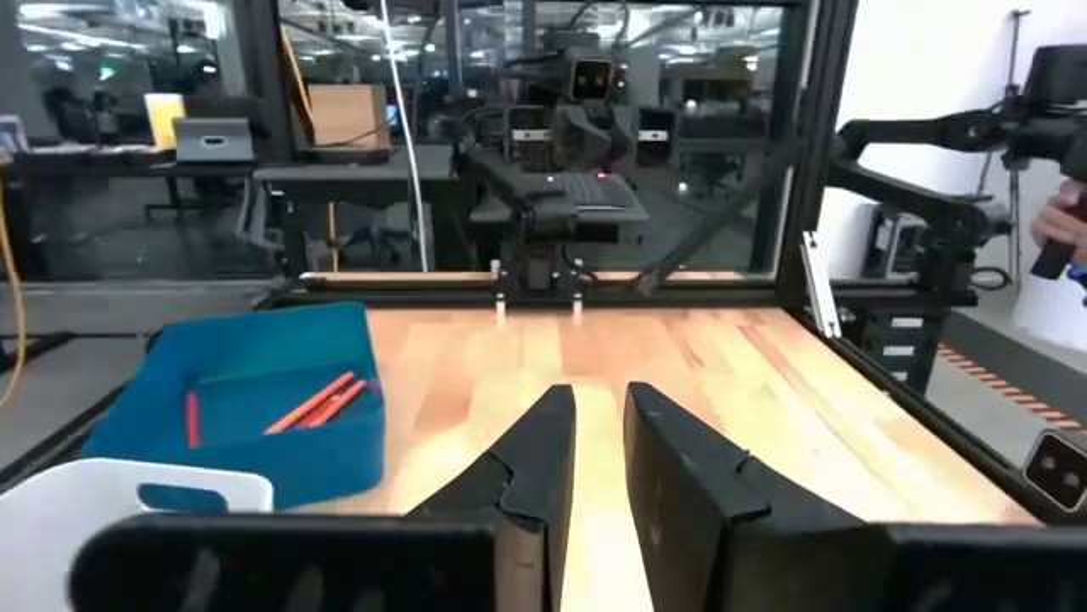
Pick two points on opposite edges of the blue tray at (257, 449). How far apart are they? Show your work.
Real span ≈ 22.2 cm
Edge pixels: (93, 432), (382, 396)
Apparent span = √((382 − 93)² + (432 − 396)²) = 291 px
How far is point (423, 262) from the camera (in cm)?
111.2
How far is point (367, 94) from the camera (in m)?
1.231
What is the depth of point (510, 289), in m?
0.772
